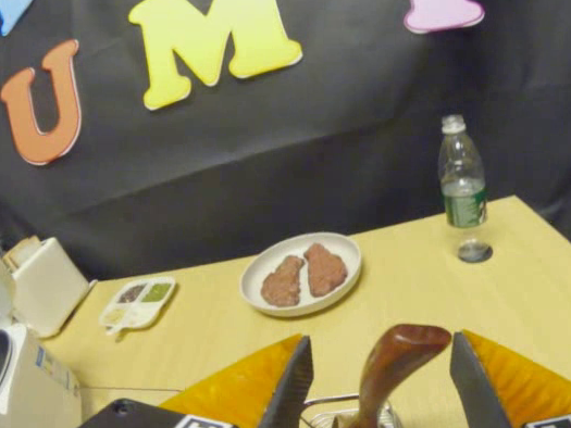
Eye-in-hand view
How long would a straight line from pixel 165,211 to pixel 286,37 be in cm? Tell me briefly. -> Roughly 48.6 centimeters.
What distance separates pixel 491,376 from pixel 123,139 in cm? Tell me briefly. -> 80.3 centimeters
Tell me: pixel 439,115 or pixel 532,287, which is nearer the camera? Tell me briefly. -> That's pixel 532,287.
From the viewpoint of this shot, is pixel 123,139 under 30 centimeters away? Yes or no? -> No
When you look at this picture and think about how far things are from the camera, which would you say is nearer, pixel 286,37 or pixel 249,425? Tell me briefly. -> It's pixel 249,425.
What's the distance to pixel 165,211 from the camera position in cm? Tell me briefly. -> The depth is 75.8 centimeters.
I need to know: is pixel 491,376 over 20 centimeters from the camera? Yes or no? -> No
